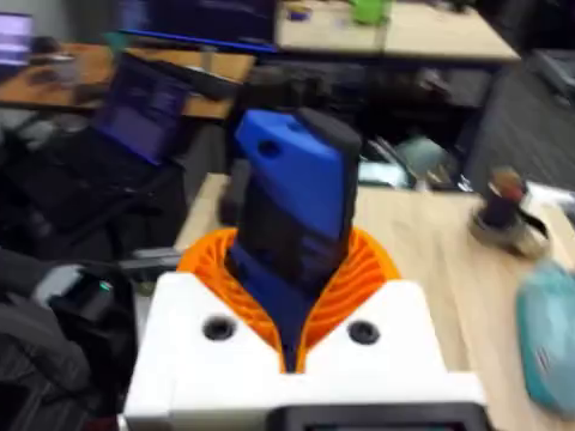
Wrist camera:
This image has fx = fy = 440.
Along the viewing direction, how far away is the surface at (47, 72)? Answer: 1.67 meters
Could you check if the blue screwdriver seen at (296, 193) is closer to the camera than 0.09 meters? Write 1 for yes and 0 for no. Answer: 0
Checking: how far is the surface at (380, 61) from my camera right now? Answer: 2.08 meters
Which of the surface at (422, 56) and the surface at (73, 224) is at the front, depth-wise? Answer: the surface at (73, 224)
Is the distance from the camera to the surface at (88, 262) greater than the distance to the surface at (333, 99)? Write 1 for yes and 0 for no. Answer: 0
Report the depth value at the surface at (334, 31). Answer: 2.28 meters
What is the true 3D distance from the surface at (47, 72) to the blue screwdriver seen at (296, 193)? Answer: 1.87 meters
